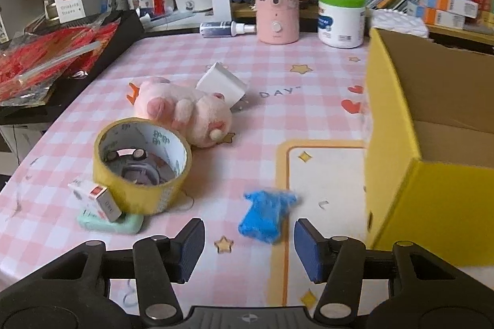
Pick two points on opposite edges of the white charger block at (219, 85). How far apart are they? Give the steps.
Physical span: about 5.3 cm
Endpoints: (204, 73), (239, 100)
Span in pixels = sqrt((239 - 204)^2 + (100 - 73)^2) = 44 px
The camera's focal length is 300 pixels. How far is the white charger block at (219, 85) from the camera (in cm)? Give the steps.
Distance from the camera = focal length * physical span / span in pixels = 300 * 5.3 / 44 = 36.1 cm
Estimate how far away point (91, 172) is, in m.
0.315
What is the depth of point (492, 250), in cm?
16.9
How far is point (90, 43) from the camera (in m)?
0.487
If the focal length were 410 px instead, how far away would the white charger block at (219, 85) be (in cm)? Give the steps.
Distance from the camera = focal length * physical span / span in pixels = 410 * 5.3 / 44 = 49.4 cm
